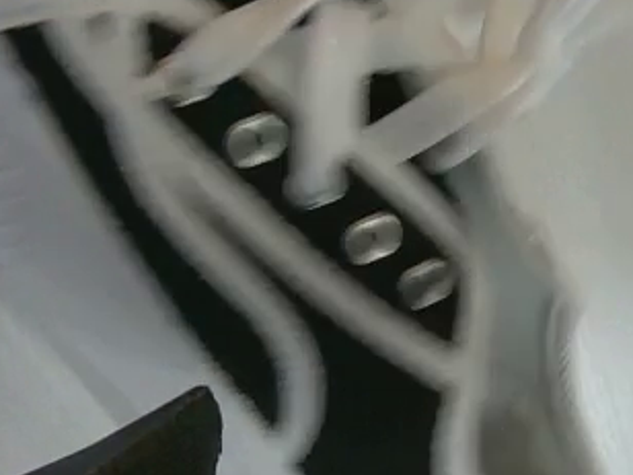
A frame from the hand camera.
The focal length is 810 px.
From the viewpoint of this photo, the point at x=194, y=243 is 6 in away.
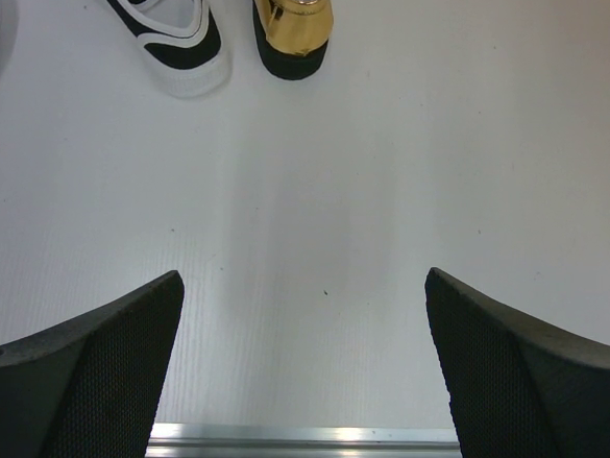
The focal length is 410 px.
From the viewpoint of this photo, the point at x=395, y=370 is 16 in away.
